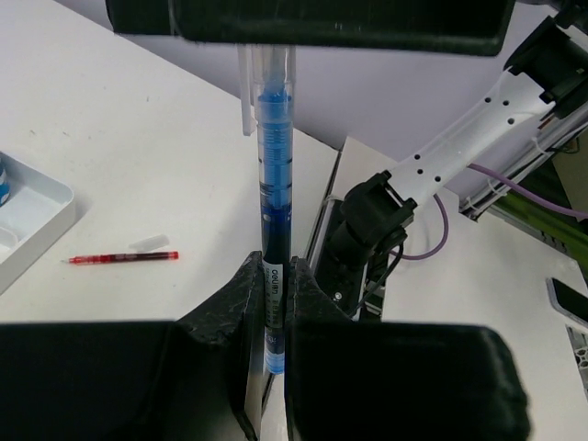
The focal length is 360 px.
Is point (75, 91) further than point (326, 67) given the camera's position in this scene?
No

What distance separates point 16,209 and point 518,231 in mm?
901

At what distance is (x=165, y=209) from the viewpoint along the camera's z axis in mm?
479

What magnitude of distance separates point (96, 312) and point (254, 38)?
1.262ft

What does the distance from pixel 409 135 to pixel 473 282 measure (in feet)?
0.98

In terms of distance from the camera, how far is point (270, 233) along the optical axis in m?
0.12

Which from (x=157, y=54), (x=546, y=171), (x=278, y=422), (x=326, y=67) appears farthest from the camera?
(x=546, y=171)

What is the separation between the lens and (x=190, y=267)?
1.459 feet

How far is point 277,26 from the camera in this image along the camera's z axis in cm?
6.8

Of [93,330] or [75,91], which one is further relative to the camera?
[75,91]

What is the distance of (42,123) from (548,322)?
87.9 cm

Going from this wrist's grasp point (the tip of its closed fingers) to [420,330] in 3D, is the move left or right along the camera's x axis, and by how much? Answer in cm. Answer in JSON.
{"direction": "right", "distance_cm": 1.8}

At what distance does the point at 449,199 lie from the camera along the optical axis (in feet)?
2.48

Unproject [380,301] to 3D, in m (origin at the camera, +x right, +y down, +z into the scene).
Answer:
(0.128, 0.115, 0.532)

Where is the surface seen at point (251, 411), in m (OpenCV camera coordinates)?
(-0.009, 0.039, 0.075)

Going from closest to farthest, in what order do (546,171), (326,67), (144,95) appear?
(144,95)
(326,67)
(546,171)

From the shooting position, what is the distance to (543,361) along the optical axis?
0.59 metres

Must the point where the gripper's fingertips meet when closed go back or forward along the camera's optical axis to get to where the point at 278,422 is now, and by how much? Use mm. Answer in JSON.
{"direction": "forward", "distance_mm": 229}

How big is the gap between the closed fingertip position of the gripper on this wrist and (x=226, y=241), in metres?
0.35

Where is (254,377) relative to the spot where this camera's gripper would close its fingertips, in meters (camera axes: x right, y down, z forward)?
(-0.003, 0.018, -0.067)

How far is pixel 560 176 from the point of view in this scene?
310.5 cm

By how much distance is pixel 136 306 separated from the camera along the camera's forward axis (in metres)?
0.39

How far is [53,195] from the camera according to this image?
1.366 feet

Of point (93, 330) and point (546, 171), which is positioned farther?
point (546, 171)

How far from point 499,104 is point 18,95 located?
2.039ft

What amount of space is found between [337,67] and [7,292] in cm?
58.0

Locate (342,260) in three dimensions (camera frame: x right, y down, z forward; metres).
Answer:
(0.069, 0.053, 0.519)
